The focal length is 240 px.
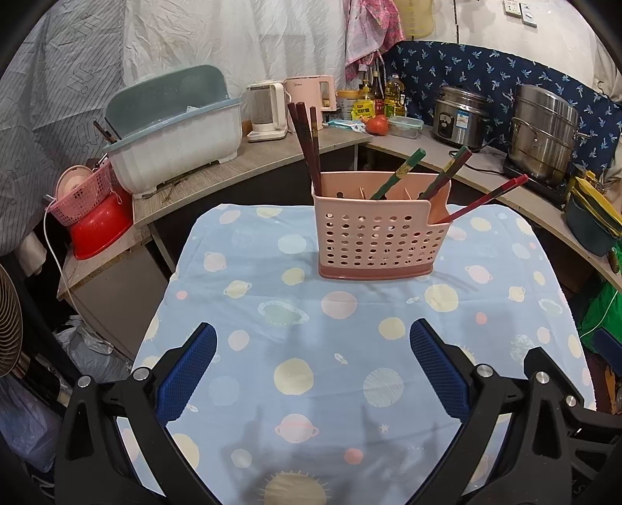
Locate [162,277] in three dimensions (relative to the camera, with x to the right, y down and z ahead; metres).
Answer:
(-0.431, 0.072, 0.595)

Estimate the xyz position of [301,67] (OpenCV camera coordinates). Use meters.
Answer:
(-0.046, -0.853, 0.859)

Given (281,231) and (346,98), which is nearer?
(281,231)

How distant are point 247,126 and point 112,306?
0.808m

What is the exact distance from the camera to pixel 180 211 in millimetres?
534

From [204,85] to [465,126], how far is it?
0.972m

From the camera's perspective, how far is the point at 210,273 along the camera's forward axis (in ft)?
1.240

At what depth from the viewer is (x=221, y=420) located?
208mm

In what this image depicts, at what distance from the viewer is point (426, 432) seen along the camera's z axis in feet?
0.588

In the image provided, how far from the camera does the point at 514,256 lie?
335 mm

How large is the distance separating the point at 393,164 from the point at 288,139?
423 millimetres

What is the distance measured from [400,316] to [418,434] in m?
0.159

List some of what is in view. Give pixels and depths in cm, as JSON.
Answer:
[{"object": "utensil basket", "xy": [378, 241], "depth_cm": 29.9}]

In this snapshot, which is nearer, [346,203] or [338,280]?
[346,203]

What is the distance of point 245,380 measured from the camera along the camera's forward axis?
0.809 feet

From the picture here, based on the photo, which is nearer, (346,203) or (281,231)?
(346,203)

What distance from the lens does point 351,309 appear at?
31.5cm

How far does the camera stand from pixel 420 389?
0.221 meters
